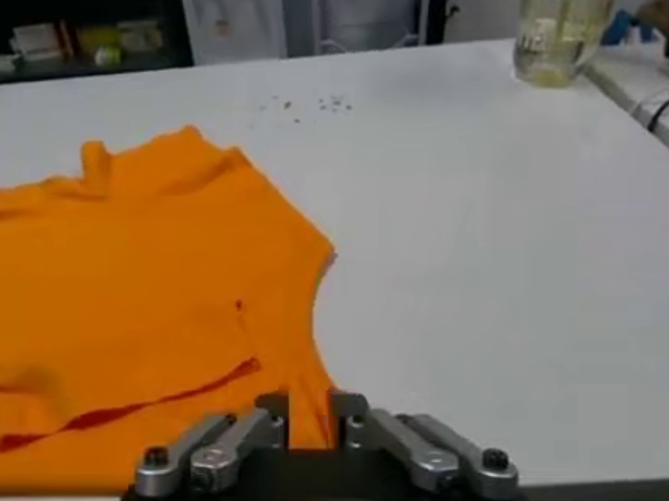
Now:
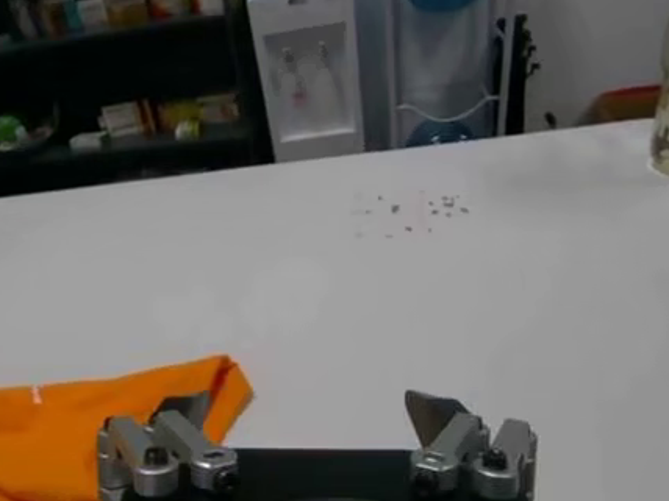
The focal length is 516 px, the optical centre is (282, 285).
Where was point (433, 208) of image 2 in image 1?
[322, 104]
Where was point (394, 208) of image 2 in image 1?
[287, 104]
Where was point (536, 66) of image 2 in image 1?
[456, 9]
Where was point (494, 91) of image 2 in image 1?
[414, 30]
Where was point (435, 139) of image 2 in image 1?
hidden
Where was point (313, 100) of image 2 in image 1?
[237, 28]
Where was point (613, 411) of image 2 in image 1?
[441, 251]
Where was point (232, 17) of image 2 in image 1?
out of view
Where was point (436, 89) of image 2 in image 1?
[361, 27]
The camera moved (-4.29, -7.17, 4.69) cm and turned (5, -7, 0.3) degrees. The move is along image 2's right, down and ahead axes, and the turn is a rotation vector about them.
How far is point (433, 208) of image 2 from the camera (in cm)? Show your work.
Match in image 1: (322, 104)
Lens distortion: small
With the camera's turn undone = (322, 104) rotated by (-5, 7, -0.3) degrees = (384, 150)
Disparity in y = 150 − 208 = -58 px
Pixels from centre = 150 − 285 = -135 px
Depth = (focal length × move down − pixels from centre × move ahead) ÷ disparity = (516 × (-7.17) − (-135) × 4.69) ÷ (-58) = (-3699.72 − (-633.15)) ÷ (-58) = -3066.57 ÷ (-58) = 52.9 cm
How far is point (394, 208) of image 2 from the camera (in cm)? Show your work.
Match in image 1: (287, 104)
Lens distortion: small
With the camera's turn undone = (287, 104) rotated by (-5, 7, -0.3) degrees = (349, 152)
Disparity in y = 152 − 208 = -56 px
Pixels from centre = 152 − 285 = -133 px
Depth = (focal length × move down − pixels from centre × move ahead) ÷ disparity = (516 × (-7.17) − (-133) × 4.69) ÷ (-56) = (-3699.72 − (-623.77)) ÷ (-56) = -3075.95 ÷ (-56) = 54.9 cm
